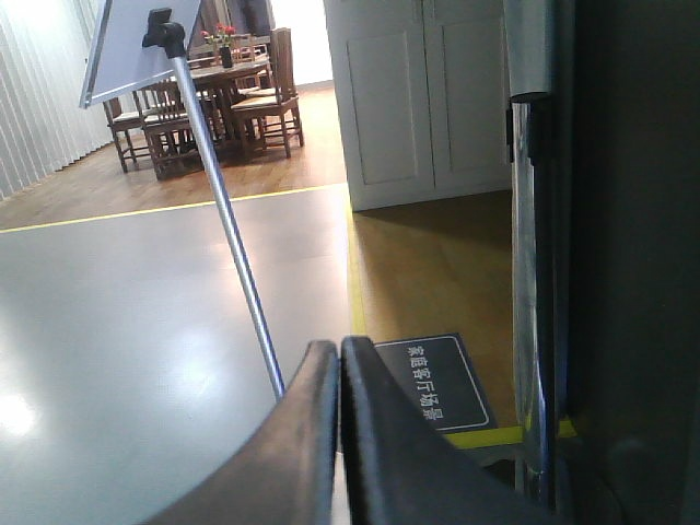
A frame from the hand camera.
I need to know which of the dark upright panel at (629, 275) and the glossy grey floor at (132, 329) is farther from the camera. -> the glossy grey floor
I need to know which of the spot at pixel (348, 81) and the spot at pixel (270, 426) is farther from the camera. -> the spot at pixel (348, 81)
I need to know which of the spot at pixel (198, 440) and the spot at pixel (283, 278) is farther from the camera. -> the spot at pixel (283, 278)
